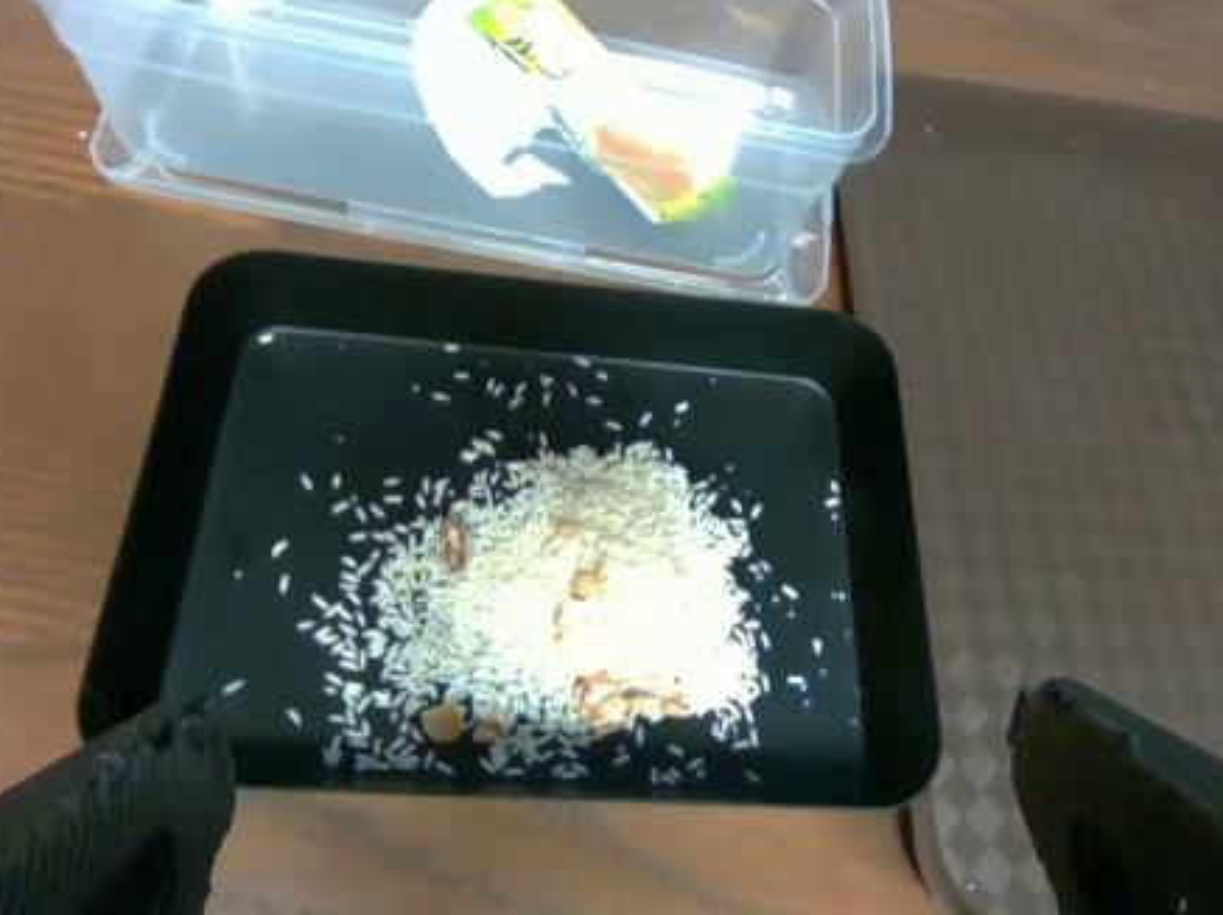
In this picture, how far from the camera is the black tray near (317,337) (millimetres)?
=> Approximately 369 millimetres.
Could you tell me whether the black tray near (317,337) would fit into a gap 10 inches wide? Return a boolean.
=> True
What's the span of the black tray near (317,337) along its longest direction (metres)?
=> Approximately 0.272 metres.
